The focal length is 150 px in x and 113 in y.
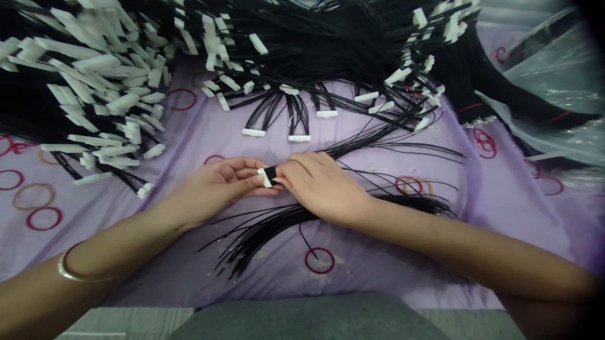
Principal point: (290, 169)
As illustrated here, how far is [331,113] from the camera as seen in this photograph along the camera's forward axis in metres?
0.23

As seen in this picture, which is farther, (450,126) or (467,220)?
(450,126)

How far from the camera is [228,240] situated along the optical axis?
0.18m

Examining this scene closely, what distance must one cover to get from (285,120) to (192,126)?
0.435 feet

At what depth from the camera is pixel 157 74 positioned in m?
0.19

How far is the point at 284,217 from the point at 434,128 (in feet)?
0.96

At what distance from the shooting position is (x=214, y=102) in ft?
0.73

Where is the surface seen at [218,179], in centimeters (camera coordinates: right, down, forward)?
(-7.5, 1.4, 15.6)

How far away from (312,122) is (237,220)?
0.21 meters

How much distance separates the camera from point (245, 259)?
0.591 feet

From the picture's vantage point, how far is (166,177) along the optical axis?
0.644ft

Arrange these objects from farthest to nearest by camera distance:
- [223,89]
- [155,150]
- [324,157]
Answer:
1. [223,89]
2. [155,150]
3. [324,157]

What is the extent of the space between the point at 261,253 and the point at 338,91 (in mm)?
330

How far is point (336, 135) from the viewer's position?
22.2 centimetres

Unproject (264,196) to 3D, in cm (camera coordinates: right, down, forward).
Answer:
(-3.4, 4.7, 19.8)

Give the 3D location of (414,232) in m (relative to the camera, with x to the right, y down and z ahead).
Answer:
(0.118, 0.080, 0.141)

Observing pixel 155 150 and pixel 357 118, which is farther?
pixel 357 118

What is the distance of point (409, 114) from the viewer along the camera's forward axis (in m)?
0.23

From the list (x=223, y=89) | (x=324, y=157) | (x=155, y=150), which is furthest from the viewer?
(x=223, y=89)

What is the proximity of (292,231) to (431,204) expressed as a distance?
0.652 ft

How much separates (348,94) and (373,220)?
245 mm

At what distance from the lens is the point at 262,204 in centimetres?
19.7
